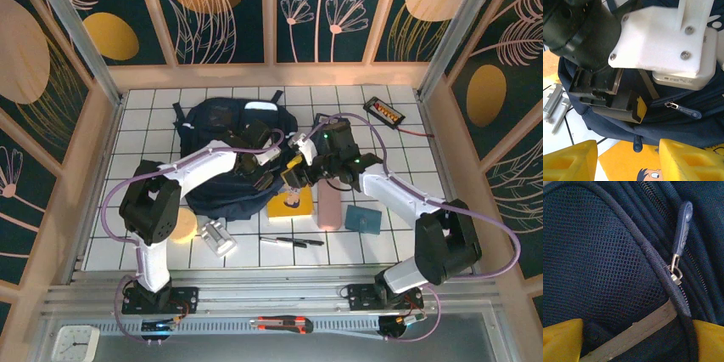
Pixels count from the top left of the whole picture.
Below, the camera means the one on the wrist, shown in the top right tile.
<question>my fingertips and the yellow picture book seen at (617, 169), less than 0.1 m apart?</question>
<answer>No.</answer>
